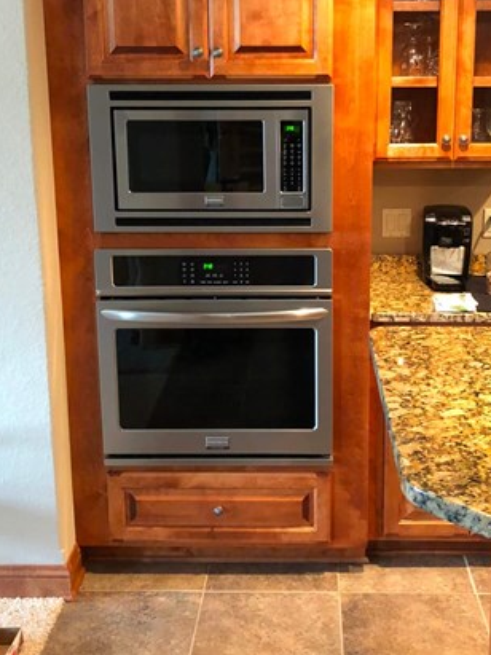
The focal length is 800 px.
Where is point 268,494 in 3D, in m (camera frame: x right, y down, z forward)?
(0.08, 0.56, 2.73)

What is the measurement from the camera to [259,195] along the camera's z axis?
2.46 meters

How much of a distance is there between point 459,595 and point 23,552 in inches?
56.2

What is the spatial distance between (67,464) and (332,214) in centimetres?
120

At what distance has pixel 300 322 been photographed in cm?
255

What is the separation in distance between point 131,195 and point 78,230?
21 cm

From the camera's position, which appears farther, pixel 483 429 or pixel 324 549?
pixel 324 549

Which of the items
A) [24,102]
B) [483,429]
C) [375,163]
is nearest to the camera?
[483,429]

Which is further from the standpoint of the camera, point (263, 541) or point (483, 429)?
point (263, 541)

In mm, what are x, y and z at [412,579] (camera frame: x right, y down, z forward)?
(566, 850, 2751)

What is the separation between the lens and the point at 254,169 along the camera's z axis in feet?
8.04

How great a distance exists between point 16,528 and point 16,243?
0.93m

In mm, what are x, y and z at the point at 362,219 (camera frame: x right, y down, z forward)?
(368, -340, 2483)

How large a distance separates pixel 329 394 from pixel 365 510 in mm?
437

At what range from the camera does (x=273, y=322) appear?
8.37ft

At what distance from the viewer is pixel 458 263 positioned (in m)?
2.81

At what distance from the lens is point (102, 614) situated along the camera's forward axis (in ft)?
8.63

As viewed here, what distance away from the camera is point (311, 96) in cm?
238

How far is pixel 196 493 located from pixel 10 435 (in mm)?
634

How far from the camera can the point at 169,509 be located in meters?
2.77

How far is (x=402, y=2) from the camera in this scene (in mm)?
2568

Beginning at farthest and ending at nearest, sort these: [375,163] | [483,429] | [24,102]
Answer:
[375,163], [24,102], [483,429]
